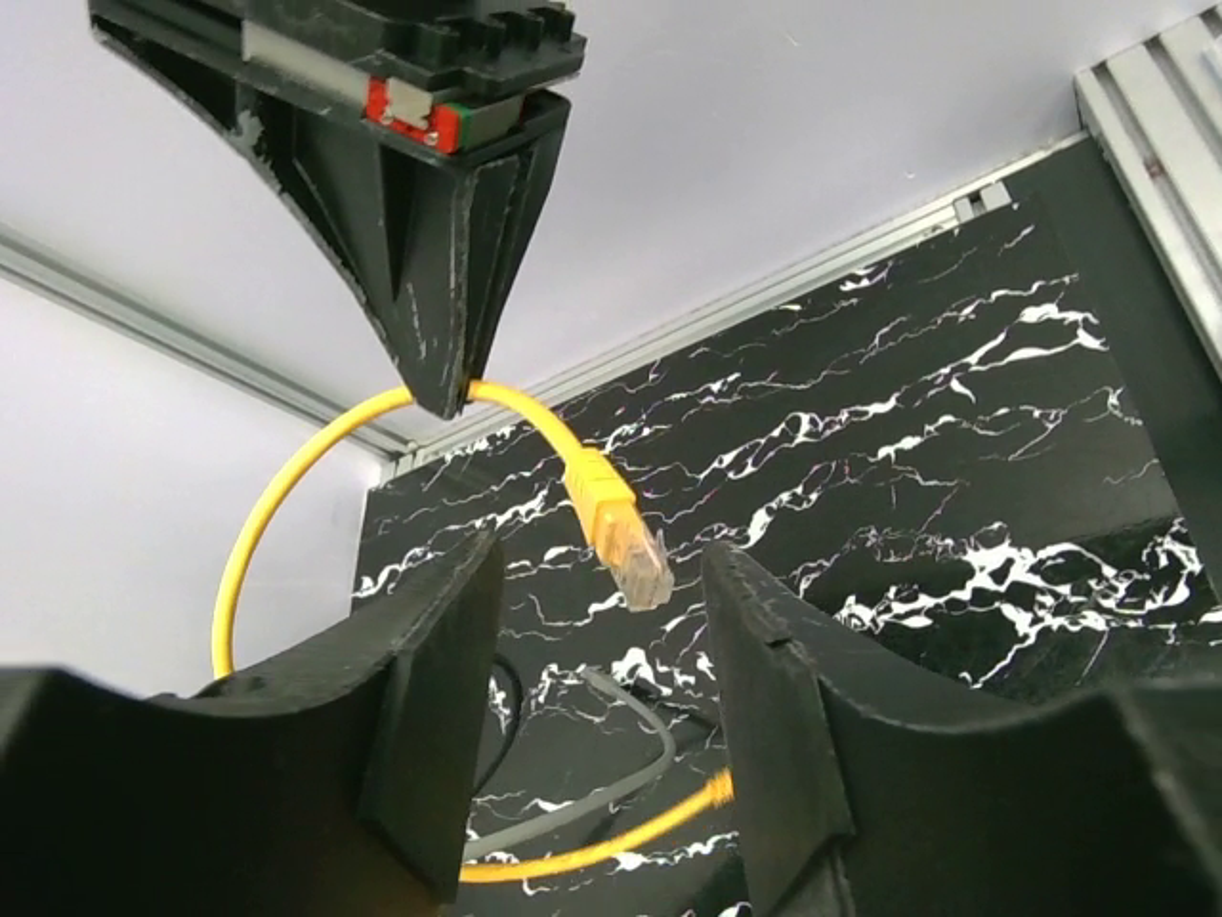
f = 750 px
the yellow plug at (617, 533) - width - 0.5 inches
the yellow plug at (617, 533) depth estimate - 6.4 inches
